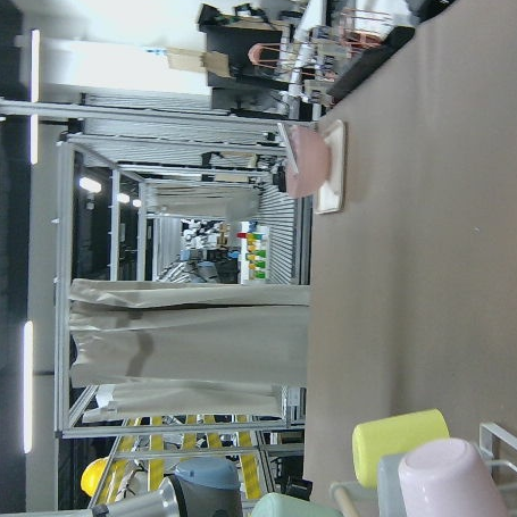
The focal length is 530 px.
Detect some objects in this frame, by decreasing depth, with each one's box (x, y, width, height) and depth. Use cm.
1. beige curtain: [70, 280, 239, 127], 208.9 cm
2. white tray: [314, 119, 33, 95], 137.6 cm
3. pink bowl: [286, 126, 45, 72], 133.7 cm
4. yellow cup: [352, 409, 97, 80], 48.4 cm
5. pink cup: [399, 439, 110, 78], 34.2 cm

